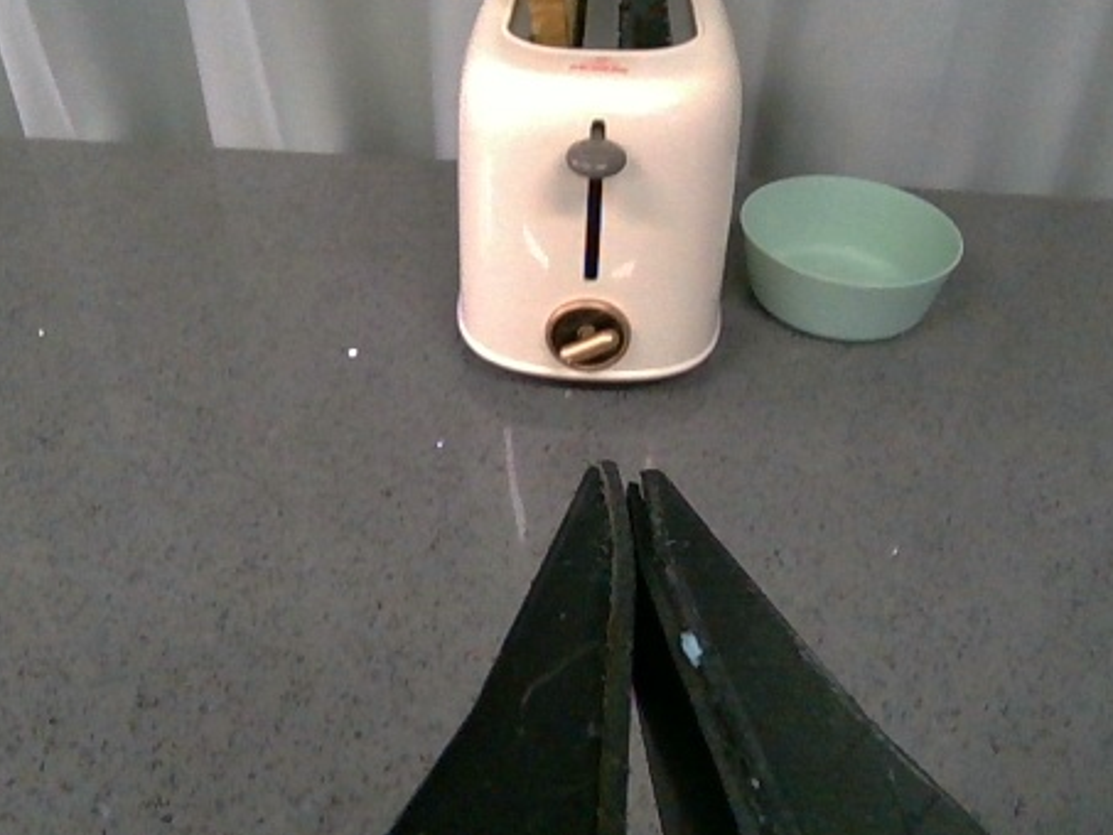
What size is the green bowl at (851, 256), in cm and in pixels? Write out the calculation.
True span ≈ 11.3 cm
Opposite edges: (747, 251), (953, 267)
Apparent span = √((953 − 747)² + (267 − 251)²) = 207 px
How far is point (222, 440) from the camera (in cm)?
45.9
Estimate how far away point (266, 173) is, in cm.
71.0
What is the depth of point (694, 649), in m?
0.072
